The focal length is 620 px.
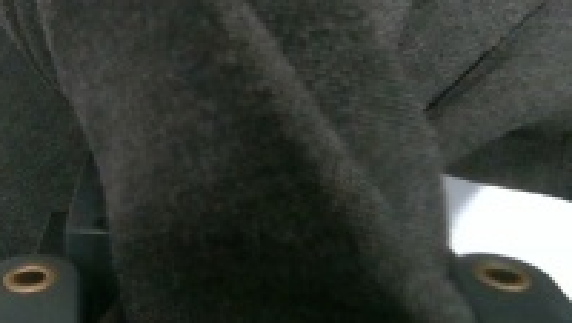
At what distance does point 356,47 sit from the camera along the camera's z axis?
6.9 cm

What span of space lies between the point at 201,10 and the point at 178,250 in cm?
2.6

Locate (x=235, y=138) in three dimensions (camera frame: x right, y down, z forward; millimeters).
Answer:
(-5, -2, 65)

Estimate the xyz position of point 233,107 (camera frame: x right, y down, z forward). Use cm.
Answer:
(-0.6, -0.6, 6.5)

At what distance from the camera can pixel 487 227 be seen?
233mm

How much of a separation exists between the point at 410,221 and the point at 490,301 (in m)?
0.018

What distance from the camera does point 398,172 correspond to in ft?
0.221

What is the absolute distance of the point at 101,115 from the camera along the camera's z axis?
7.4 cm

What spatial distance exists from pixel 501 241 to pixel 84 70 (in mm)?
189

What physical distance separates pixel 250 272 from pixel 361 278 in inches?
0.45

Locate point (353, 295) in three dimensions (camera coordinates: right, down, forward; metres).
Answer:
(0.006, 0.013, 0.064)

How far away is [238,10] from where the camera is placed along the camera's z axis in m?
0.066

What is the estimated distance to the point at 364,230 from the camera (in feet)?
0.206

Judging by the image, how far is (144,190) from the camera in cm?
6.9

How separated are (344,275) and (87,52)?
0.041 metres

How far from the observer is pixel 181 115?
6.7 centimetres

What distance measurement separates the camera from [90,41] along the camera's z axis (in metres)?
0.074
